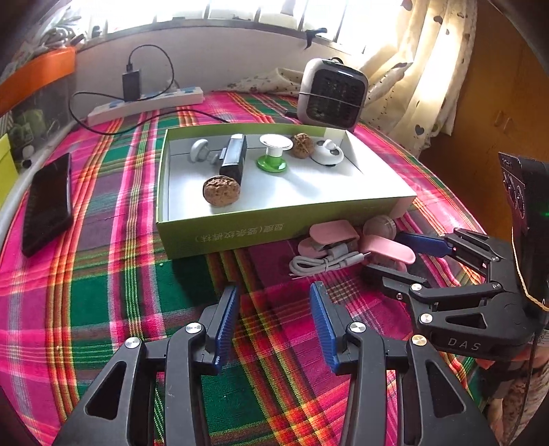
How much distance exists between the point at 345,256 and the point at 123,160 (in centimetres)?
26.1

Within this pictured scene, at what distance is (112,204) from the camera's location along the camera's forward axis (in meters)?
0.152

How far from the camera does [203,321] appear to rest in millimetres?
82

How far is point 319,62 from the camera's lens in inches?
10.12

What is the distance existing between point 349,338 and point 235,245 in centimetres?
9.5

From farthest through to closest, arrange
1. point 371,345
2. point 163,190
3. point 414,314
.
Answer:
1. point 163,190
2. point 414,314
3. point 371,345

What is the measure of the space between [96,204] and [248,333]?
0.180 m

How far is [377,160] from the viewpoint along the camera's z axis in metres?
0.229

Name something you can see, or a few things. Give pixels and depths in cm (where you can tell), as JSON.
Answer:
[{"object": "dark phone", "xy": [48, 202]}, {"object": "plaid cloth", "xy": [113, 281], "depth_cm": 11.1}]

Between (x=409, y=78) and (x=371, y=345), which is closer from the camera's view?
(x=371, y=345)

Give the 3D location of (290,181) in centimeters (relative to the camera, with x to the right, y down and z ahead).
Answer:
(1.7, -5.3, 21.2)

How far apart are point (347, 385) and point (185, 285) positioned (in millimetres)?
119

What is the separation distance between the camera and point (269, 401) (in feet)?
0.287

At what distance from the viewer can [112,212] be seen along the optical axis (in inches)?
5.76

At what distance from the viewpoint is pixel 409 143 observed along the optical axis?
771mm

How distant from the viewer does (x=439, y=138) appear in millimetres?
724

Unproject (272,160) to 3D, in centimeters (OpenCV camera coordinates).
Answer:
(-0.2, -7.6, 21.2)

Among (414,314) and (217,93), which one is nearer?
(414,314)
